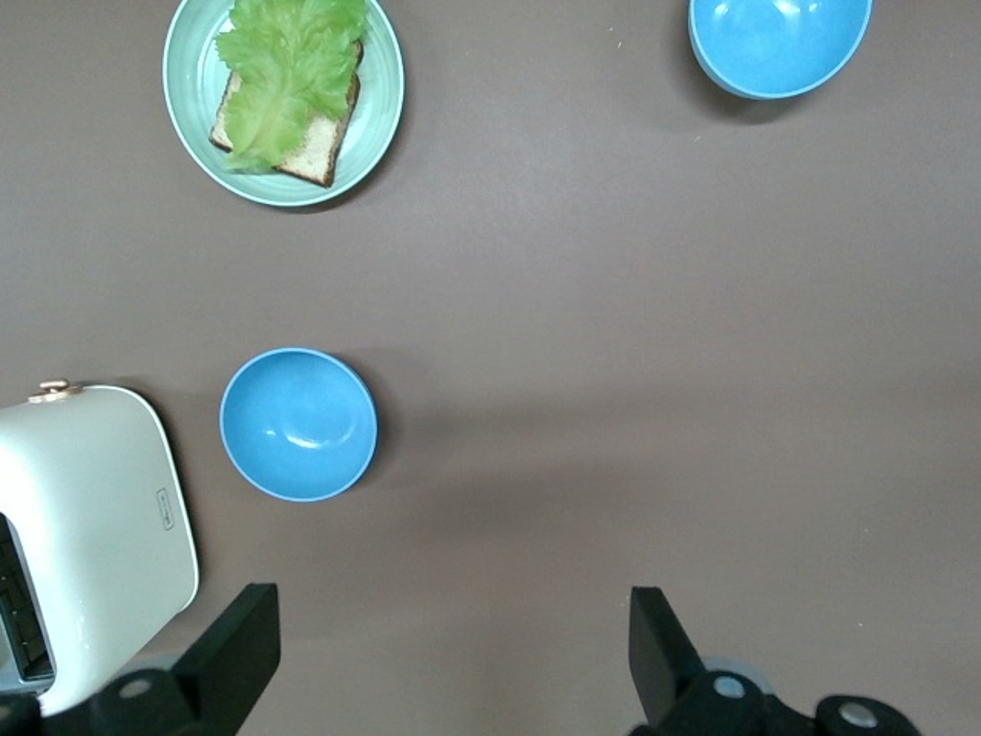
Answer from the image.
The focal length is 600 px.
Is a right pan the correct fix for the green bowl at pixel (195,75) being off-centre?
No
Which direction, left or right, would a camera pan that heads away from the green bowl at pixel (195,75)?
Right
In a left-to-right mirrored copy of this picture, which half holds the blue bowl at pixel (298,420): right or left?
Right
